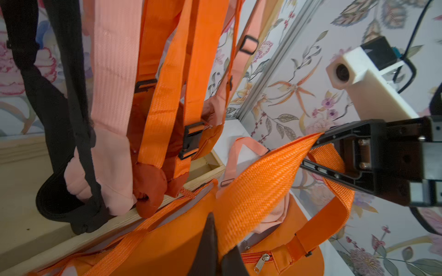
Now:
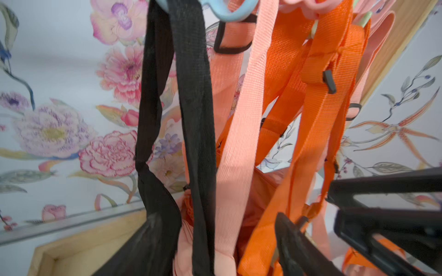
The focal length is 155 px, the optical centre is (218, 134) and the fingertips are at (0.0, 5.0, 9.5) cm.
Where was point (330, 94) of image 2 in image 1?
out of view
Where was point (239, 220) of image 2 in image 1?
[128, 100]
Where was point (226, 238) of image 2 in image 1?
[113, 114]
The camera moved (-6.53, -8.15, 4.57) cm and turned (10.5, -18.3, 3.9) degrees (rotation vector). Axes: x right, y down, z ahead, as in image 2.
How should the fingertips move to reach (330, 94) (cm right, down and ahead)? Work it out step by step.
In image 1: out of view, so can't triangulate
Depth ≈ 12.6 cm
Right of the camera ≈ 9.1 cm
Down from the camera ≈ -3.1 cm
From the fingertips = (right, down, depth) − fingertips = (9.1, -3.1, 12.6) − (0.0, 5.0, 9.5) = (9.1, -8.1, 3.1) cm
If I closed now, would that point be between the fingertips? no
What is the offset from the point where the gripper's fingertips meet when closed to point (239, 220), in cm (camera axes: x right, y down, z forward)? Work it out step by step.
In image 1: (128, 100)
Lens distortion: small, but non-square pixels can throw off triangulation
Depth ≈ 15.8 cm
Right of the camera ≈ 2.1 cm
Down from the camera ≈ 8.2 cm
From the fingertips = (right, down, depth) − fingertips = (2.1, 8.2, 15.8) − (0.0, 5.0, 9.5) = (2.1, 3.2, 6.3) cm
If I closed now, would that point be between the fingertips? no
